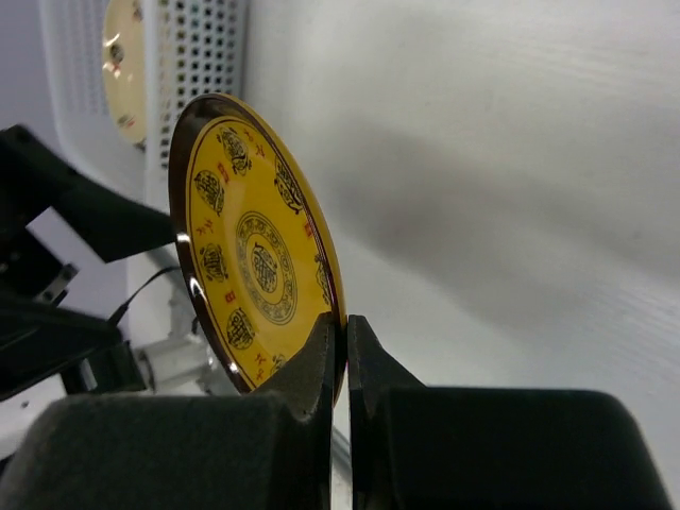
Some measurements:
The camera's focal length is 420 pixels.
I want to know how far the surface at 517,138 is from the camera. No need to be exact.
9 inches
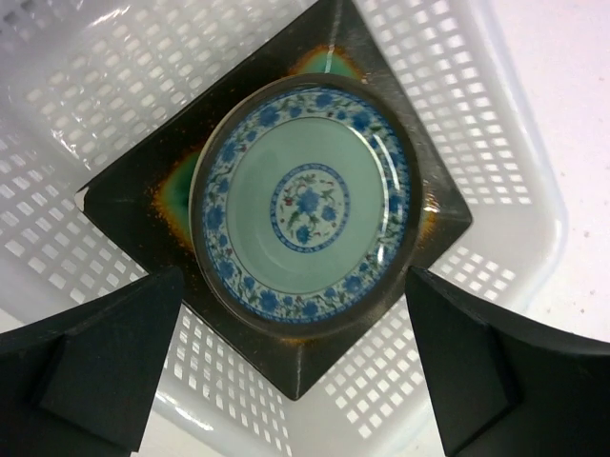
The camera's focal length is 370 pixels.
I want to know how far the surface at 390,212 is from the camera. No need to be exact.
9 inches
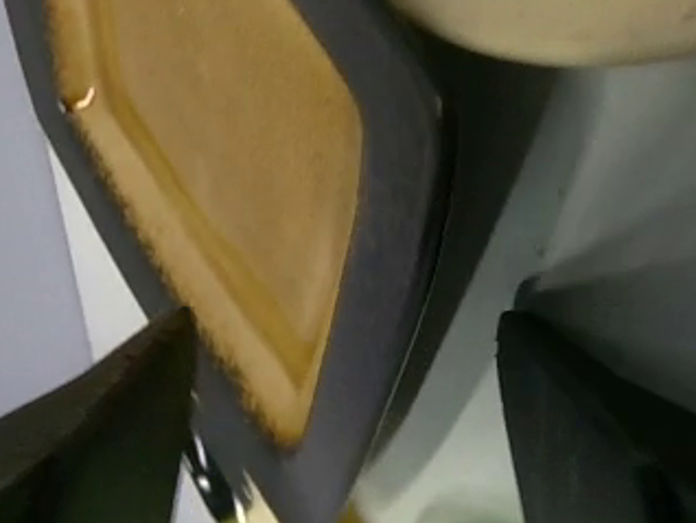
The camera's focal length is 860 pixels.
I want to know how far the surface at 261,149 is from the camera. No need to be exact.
8 inches
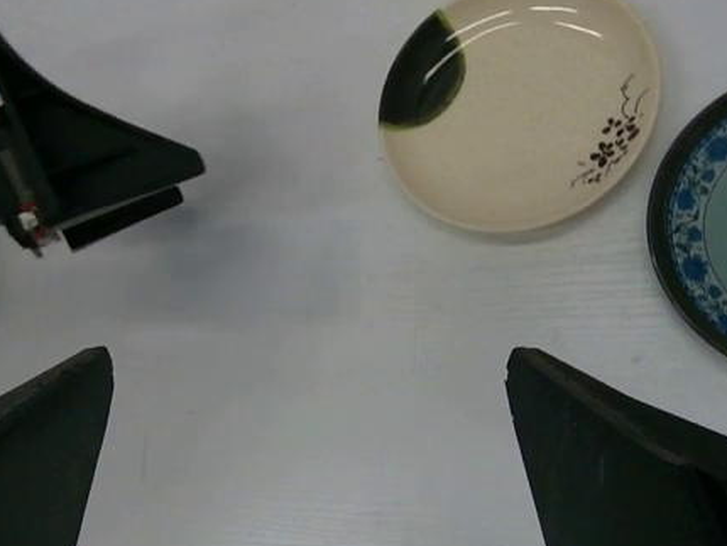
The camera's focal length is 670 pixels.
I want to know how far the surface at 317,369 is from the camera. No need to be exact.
16 inches
